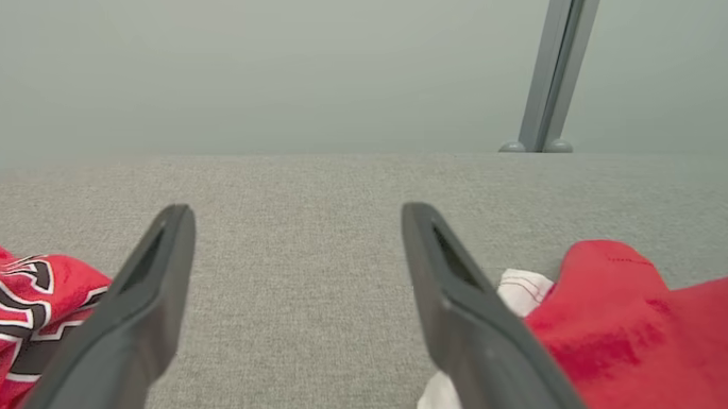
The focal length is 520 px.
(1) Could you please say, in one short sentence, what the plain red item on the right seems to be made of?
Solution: It seems to be made of soft fabric.
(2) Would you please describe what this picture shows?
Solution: Two dark grey gripper fingers reach over a grey textured surface, with a red, black and white patterned cloth on the left, red and white cloth on the right, and a pale panel with a metal post behind.
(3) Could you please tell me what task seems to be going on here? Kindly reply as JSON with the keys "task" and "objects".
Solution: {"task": "handling or sorting cloth items", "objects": ["red, black and white patterned cloth", "plain red cloth", "white cloth"]}
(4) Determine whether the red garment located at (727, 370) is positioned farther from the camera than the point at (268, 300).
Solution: no
